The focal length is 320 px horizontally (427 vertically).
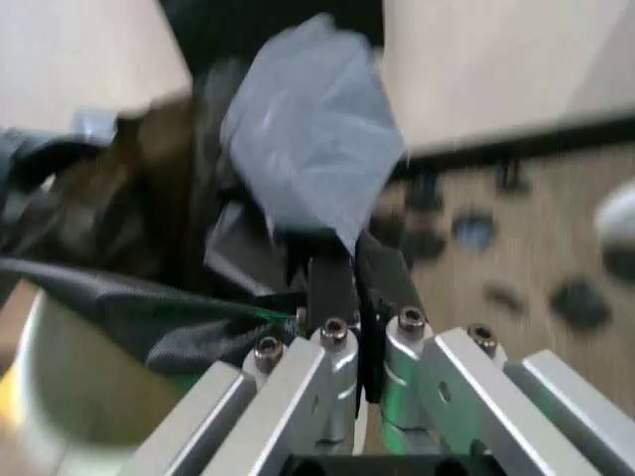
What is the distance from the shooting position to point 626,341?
0.369 m

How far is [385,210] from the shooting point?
582 millimetres

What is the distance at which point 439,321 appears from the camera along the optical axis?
0.448 metres
